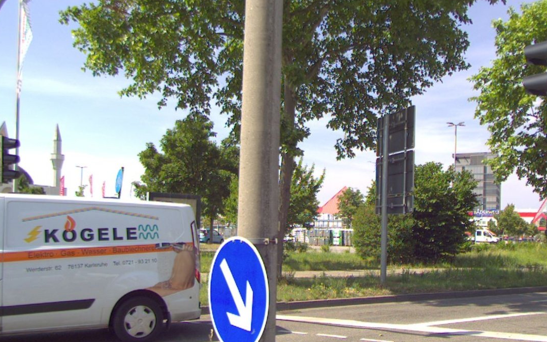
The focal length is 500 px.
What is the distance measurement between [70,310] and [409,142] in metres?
10.3

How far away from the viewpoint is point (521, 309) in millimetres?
9064

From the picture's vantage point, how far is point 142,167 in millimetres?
29311

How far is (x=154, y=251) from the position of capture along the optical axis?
6.96 metres

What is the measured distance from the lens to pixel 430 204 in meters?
24.2

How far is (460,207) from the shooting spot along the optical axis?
80.8ft

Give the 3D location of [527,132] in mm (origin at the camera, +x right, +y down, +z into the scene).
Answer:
(10954, -1575, 21325)

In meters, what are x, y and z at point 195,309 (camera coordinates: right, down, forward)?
(-1.14, 1.95, 7.20)

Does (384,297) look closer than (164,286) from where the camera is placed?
No

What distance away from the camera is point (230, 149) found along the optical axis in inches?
1087

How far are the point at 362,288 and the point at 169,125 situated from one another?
58.2 ft

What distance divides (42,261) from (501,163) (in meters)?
19.7

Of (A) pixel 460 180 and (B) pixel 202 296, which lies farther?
(A) pixel 460 180

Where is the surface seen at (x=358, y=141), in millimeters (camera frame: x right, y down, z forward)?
(2822, -938, 16561)

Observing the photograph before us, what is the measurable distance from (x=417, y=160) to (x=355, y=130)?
9.90 metres

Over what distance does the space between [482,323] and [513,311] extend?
73.8 inches

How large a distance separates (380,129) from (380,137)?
23 cm

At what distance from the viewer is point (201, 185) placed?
85.5 ft

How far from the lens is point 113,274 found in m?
6.65

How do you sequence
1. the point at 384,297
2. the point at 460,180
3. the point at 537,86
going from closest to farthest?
the point at 537,86 < the point at 384,297 < the point at 460,180

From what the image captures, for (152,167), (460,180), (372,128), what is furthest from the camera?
(152,167)

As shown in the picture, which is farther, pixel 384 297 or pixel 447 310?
pixel 384 297

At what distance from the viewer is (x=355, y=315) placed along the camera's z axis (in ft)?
27.8
